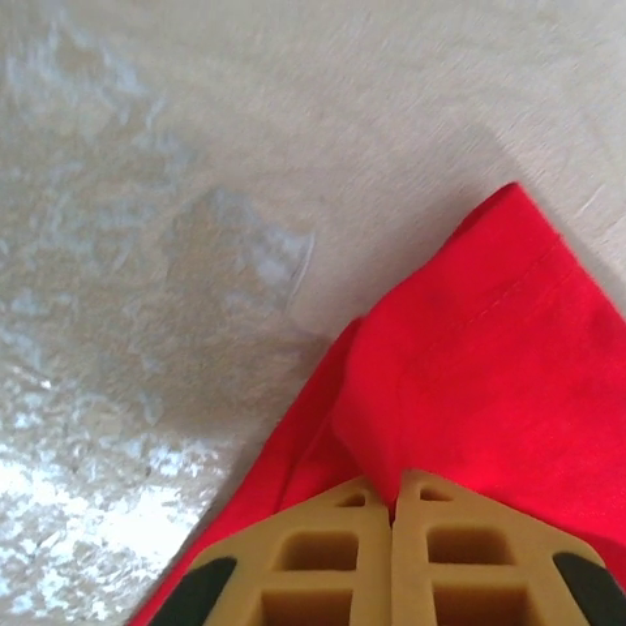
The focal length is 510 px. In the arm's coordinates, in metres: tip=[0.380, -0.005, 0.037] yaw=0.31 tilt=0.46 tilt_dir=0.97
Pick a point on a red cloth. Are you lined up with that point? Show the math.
Red cloth: at (497, 377)
Spot straight below the gripper: (371, 468)
Offset right in the picture ≈ 0.032 m
Offset up in the picture ≈ 0.014 m
Picture right, in the arm's axes = (cos(yaw), sin(yaw)) = (cos(0.31), sin(0.31)) = (0.952, 0.305)
Picture up, in the arm's axes = (-sin(yaw), cos(yaw)) = (-0.305, 0.952)
Move = offset right · picture right + offset up · picture up = 0.032 · (0.952, 0.305) + 0.014 · (-0.305, 0.952) = (0.026, 0.023) m
Goal = tip + move = (0.380, -0.005) + (0.026, 0.023) = (0.406, 0.018) m
Distance to move = √(0.026² + 0.023²) = 0.035 m
Lined up (within 0.02 m)? 0.035 ≥ 0.02, so no
